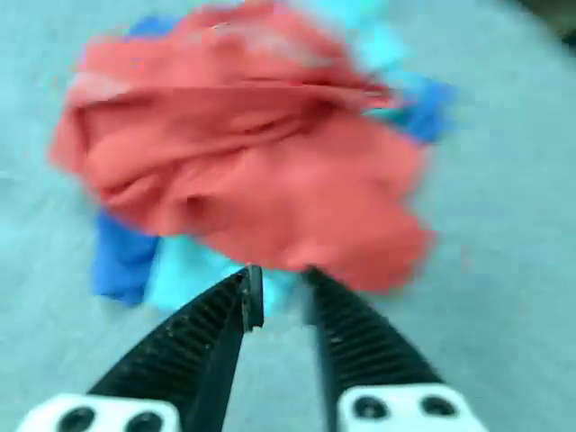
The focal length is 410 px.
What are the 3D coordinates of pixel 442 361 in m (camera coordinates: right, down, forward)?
(0.109, 0.100, 0.273)

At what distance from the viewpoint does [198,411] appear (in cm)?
7.8

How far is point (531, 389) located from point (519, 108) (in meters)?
0.19

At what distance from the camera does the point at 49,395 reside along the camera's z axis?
0.847 feet

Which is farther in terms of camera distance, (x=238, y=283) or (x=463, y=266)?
(x=463, y=266)

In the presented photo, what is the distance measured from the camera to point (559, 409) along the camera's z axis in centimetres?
27.4

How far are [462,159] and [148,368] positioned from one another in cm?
26.5

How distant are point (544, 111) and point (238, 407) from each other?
0.29 meters

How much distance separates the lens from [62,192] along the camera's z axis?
0.893 feet

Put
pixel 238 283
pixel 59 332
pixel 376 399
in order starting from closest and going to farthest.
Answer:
1. pixel 376 399
2. pixel 238 283
3. pixel 59 332

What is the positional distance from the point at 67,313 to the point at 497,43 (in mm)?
356

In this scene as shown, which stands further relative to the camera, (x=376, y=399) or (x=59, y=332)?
(x=59, y=332)

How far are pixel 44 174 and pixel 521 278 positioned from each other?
33.0 centimetres

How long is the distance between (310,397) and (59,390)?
0.522ft

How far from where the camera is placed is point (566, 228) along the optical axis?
0.941 feet

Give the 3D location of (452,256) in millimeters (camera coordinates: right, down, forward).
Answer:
(119, 31, 280)

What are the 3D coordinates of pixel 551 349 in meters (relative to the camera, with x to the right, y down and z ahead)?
(0.185, 0.094, 0.277)

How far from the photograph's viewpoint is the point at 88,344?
26.2 centimetres

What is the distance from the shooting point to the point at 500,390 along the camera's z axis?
10.74 inches

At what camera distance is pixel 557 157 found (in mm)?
292

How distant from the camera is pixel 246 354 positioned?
0.871 ft

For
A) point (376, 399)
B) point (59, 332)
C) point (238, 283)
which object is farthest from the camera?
point (59, 332)

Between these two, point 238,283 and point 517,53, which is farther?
point 517,53
